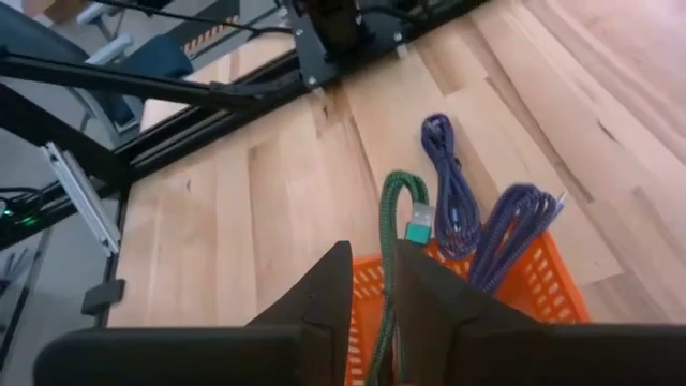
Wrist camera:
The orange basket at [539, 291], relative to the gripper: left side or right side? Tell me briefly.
To grasp the orange basket at [539, 291], the jaws have to slide right.
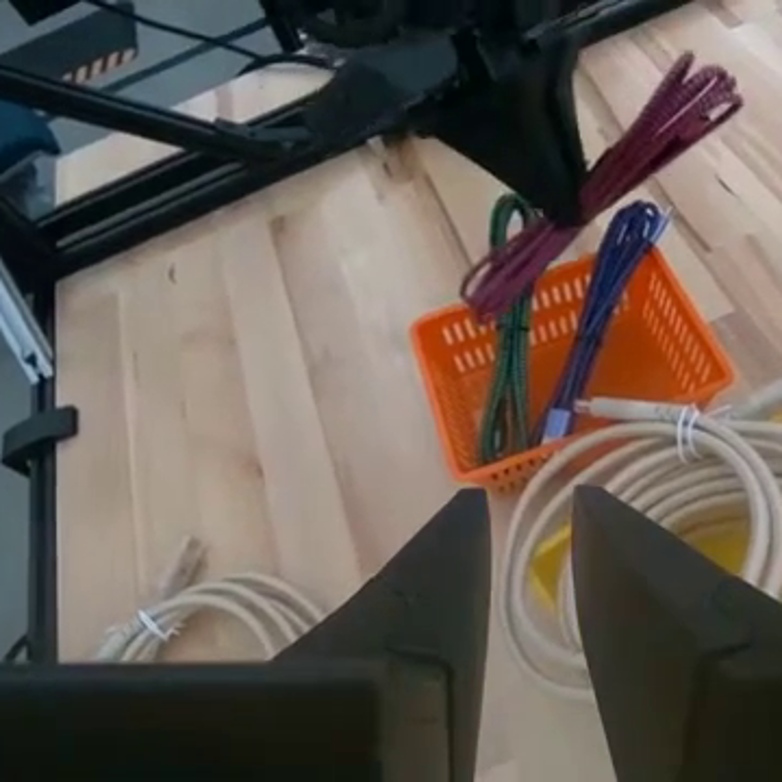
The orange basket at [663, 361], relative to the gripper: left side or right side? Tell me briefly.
To grasp the orange basket at [663, 361], the jaws have to slide right.
